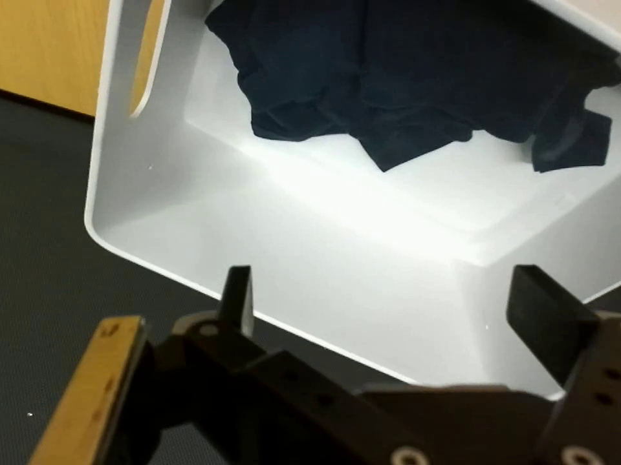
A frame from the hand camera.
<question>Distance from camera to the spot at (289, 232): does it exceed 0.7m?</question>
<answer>No.</answer>
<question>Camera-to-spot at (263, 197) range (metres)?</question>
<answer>Around 0.463m.</answer>
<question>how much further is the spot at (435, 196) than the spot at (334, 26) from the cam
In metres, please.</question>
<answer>Around 0.142m.</answer>
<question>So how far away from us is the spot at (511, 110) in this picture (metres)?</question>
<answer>Around 0.331m.</answer>
